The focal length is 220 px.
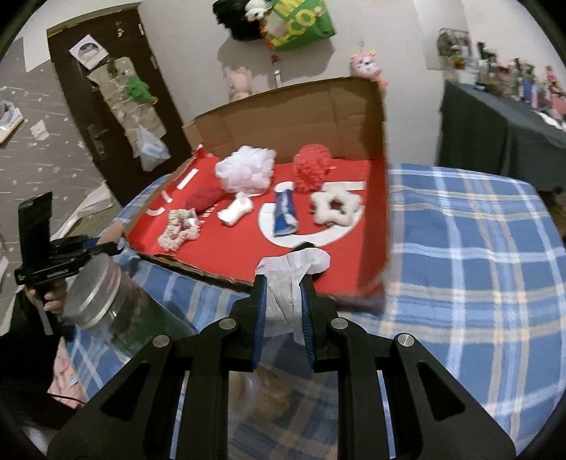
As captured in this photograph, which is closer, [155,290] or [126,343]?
[126,343]

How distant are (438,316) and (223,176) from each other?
0.314 m

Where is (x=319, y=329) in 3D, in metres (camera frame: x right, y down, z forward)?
(0.015, 0.040, 0.076)

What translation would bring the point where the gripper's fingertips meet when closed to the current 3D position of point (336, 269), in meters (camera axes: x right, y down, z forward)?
(0.052, 0.006, 0.072)

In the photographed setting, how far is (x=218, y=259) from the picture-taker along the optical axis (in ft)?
0.847

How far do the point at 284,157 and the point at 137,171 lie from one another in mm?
1327

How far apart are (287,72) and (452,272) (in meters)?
1.264

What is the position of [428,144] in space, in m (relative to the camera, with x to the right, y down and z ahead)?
(0.851, -0.468, 0.986)

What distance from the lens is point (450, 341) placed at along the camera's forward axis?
0.114 m

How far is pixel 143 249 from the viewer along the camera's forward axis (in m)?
0.300

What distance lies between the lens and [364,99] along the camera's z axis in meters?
0.261

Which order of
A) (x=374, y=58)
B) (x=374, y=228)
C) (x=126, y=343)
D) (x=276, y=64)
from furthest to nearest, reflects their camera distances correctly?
(x=276, y=64), (x=374, y=58), (x=374, y=228), (x=126, y=343)

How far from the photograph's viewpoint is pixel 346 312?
0.544ft

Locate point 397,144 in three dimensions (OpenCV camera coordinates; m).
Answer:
(0.679, -0.474, 1.078)

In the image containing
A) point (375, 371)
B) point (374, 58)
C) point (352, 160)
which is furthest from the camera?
point (374, 58)

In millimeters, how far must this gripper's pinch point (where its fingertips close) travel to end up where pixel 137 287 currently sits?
107

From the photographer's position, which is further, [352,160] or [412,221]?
[352,160]

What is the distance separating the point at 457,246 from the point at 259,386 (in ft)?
0.743

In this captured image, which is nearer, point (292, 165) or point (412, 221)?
point (412, 221)

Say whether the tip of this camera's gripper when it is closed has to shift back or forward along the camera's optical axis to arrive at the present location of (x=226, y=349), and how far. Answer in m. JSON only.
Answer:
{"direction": "back", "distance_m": 0.063}

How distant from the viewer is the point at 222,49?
100.1 centimetres

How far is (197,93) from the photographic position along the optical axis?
4.276 feet

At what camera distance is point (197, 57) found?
3.537 feet

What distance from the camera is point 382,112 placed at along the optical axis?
247 millimetres

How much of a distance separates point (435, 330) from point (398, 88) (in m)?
1.182

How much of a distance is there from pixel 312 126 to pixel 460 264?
0.287m

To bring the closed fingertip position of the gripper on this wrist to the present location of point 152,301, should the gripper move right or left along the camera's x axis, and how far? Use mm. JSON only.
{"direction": "left", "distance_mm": 98}
